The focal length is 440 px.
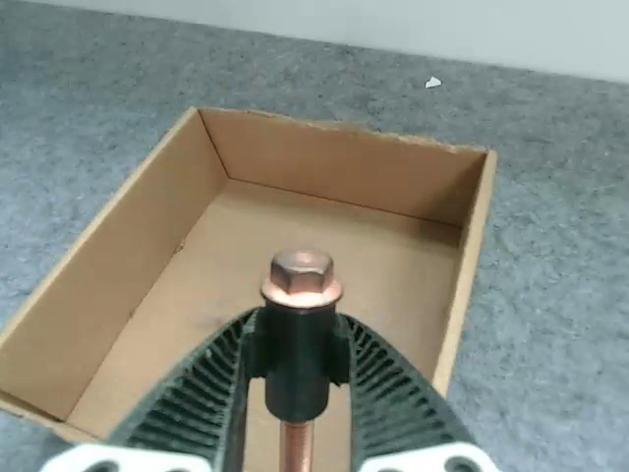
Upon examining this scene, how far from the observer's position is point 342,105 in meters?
0.30

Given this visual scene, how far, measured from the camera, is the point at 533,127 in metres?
0.26

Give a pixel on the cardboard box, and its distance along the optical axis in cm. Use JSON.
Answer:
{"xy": [325, 163], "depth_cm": 22.7}

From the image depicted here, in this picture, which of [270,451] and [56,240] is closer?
[270,451]

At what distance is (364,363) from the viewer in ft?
0.33

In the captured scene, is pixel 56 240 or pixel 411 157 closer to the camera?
pixel 411 157

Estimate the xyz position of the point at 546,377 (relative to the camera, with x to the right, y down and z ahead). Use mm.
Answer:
(89, 56, 178)

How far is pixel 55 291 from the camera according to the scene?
0.18 metres

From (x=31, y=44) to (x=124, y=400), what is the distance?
1.243 feet

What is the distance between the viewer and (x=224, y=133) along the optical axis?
23.9 centimetres

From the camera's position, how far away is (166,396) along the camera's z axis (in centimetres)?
8.6

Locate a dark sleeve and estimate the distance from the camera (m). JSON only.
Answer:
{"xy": [297, 364], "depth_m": 0.112}

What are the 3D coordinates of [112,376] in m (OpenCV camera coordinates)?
(-0.095, 0.062, 0.199)

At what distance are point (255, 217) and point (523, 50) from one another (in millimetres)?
205

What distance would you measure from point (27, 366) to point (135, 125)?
19.3 cm

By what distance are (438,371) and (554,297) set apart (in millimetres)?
96

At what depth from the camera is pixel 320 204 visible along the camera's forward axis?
0.805 feet

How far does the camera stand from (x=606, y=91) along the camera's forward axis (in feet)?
0.90

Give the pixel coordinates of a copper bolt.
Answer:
(301, 278)

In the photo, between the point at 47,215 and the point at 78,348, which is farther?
the point at 47,215
